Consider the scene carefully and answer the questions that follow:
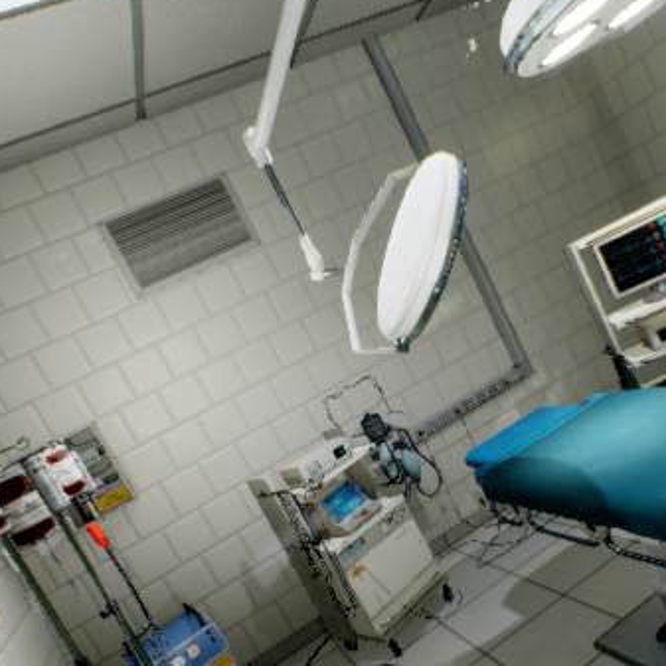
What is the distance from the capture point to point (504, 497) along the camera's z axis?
7.62ft

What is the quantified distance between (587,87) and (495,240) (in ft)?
4.35

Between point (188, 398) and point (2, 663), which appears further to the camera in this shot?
point (188, 398)

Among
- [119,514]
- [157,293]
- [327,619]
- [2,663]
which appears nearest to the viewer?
[2,663]

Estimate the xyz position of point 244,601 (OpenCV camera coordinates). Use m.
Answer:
(-0.54, 1.68, 3.78)

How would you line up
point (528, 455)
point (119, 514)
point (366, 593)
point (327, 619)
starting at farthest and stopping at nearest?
point (119, 514), point (327, 619), point (366, 593), point (528, 455)

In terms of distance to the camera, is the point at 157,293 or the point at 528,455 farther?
the point at 157,293

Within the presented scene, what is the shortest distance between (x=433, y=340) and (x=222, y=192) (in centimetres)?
167

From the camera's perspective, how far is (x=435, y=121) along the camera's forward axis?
15.1 ft

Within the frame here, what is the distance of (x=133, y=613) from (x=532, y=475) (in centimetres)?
262

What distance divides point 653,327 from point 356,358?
1849 mm

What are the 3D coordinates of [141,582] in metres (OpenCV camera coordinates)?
(-1.12, 1.48, 3.65)

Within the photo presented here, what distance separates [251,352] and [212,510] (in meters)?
1.01

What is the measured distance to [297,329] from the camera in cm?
412

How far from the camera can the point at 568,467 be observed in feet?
6.93

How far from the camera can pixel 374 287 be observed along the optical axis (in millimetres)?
4302

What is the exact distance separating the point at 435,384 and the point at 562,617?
6.13 ft

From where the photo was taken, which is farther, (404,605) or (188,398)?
(188,398)

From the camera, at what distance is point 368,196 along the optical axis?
4385mm

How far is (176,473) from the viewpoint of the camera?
12.4 feet

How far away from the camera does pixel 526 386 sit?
4.52 meters

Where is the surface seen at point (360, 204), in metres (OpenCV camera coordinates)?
(0.20, -0.82, 4.36)

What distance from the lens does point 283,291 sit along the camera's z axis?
413 cm
